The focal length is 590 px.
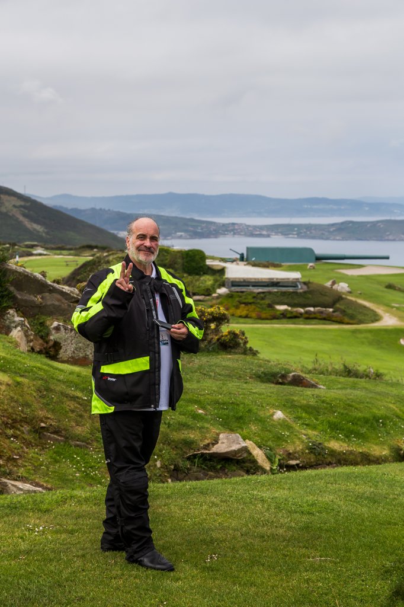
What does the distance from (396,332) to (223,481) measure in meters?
33.9

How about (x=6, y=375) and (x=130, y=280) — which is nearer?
(x=130, y=280)

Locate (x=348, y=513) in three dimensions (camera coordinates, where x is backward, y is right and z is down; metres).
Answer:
(-8.02, 1.99, 2.84)

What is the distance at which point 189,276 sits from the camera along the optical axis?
5722 centimetres

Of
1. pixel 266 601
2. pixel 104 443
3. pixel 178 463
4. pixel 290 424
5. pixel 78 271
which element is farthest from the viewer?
pixel 78 271

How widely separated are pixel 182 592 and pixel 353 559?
6.40 ft

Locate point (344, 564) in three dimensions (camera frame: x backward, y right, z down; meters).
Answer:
(-6.01, 1.45, 2.65)

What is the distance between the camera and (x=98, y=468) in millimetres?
11188

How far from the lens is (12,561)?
582 cm

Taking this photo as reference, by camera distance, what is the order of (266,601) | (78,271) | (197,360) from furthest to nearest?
(78,271) > (197,360) > (266,601)

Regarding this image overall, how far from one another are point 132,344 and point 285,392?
12.9 metres

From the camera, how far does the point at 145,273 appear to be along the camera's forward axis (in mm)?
6453

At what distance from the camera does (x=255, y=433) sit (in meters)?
14.7

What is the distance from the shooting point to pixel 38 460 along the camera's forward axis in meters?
10.7

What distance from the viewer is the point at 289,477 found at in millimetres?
11094

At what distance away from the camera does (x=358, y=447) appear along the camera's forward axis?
50.5ft

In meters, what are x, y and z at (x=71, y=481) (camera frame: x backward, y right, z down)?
(-10.35, -2.29, 3.12)

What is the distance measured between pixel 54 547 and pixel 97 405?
1612mm

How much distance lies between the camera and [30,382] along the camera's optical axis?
504 inches

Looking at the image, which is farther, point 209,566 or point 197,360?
point 197,360

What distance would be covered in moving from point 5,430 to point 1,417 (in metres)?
0.30

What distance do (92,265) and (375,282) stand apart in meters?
33.2

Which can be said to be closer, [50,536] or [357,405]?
[50,536]
